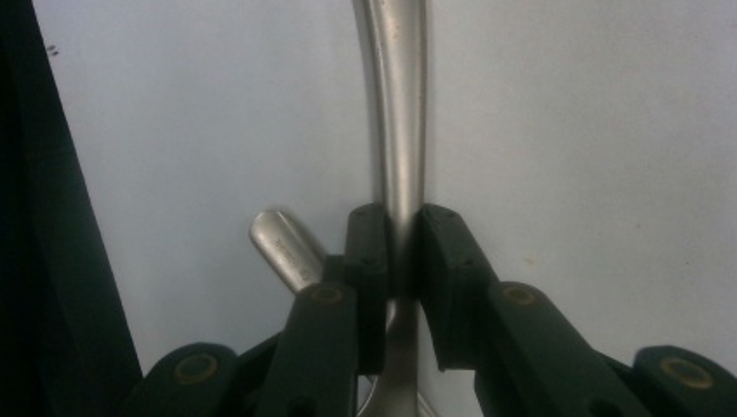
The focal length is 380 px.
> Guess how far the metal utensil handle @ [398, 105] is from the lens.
Roughly 8.8 cm.
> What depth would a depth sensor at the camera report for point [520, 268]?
That's 11.2 cm.
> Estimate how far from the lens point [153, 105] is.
The camera is 10.7 cm from point [153, 105].
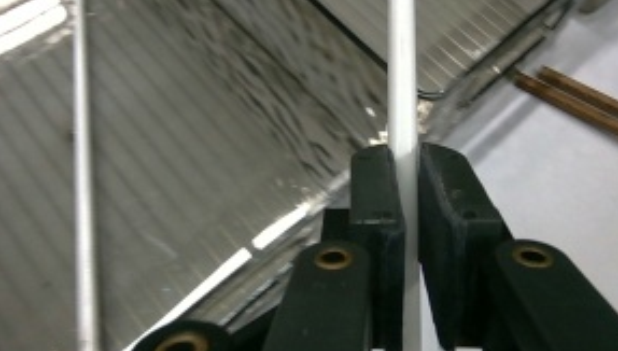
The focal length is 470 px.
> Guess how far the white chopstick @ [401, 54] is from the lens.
Roughly 9.3 cm.
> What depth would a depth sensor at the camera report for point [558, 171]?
That's 24.1 cm.
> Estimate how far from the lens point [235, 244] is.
The camera is 22.7 cm from point [235, 244].
